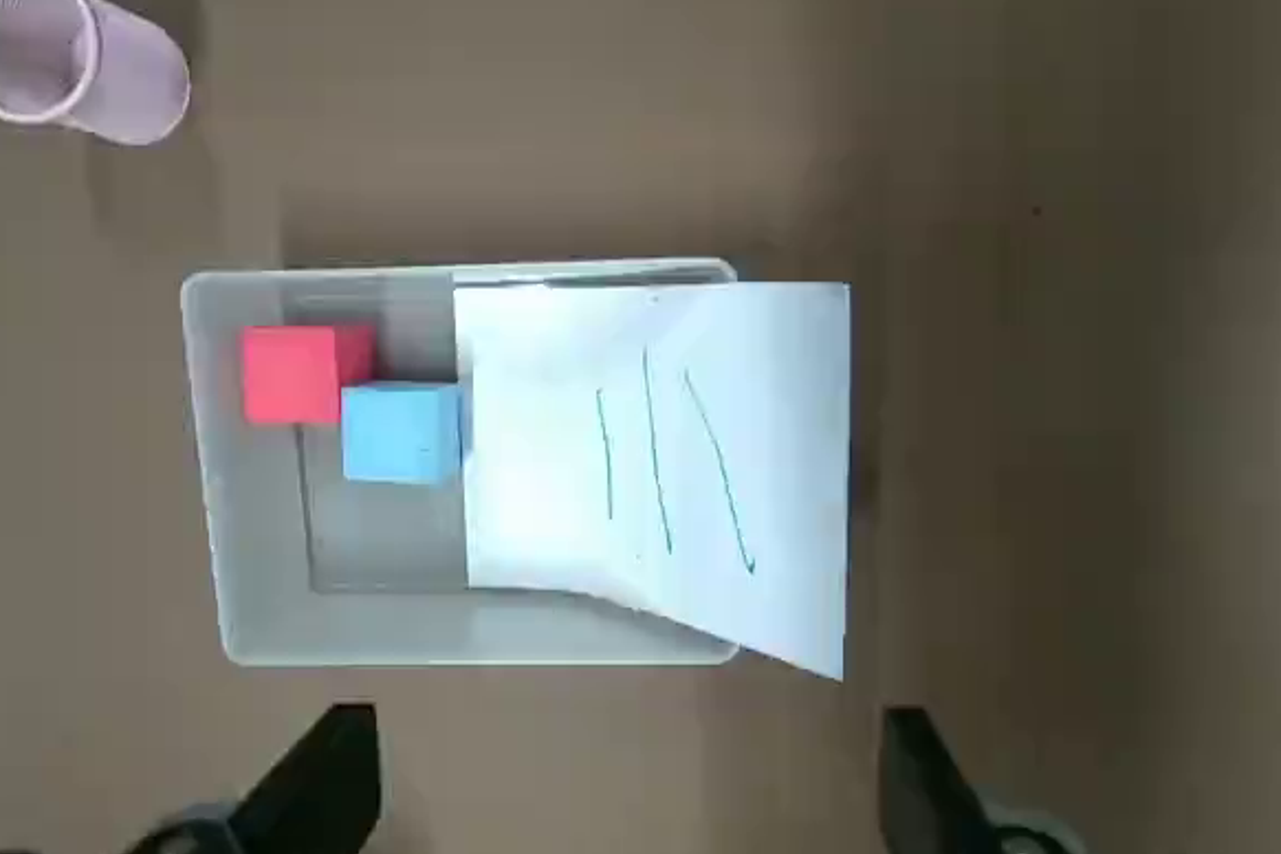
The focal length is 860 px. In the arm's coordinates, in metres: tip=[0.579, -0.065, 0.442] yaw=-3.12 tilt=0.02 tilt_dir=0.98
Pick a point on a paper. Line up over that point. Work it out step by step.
Paper: pixel (659, 432)
Where the gripper would land: (684, 437)
Offset right in the image ≈ -0.017 m
Offset up in the image ≈ -0.001 m
Image right, in the arm's axes = (cos(yaw), sin(yaw)) = (cos(-3.12), sin(-3.12)) = (-1.000, -0.022)
Image up, in the arm's axes = (-sin(yaw), cos(yaw)) = (0.022, -1.000)
Move = offset right × image right + offset up × image up = -0.017 × (-1.000, -0.022) + (-0.001) × (0.022, -1.000) = (0.017, 0.001) m
Goal = tip + move = (0.579, -0.065) + (0.017, 0.001) = (0.596, -0.064) m
Distance to move = √(0.017² + 0.001²) = 0.017 m
Lined up already (within 0.02 m)? 0.017 < 0.02, so yes
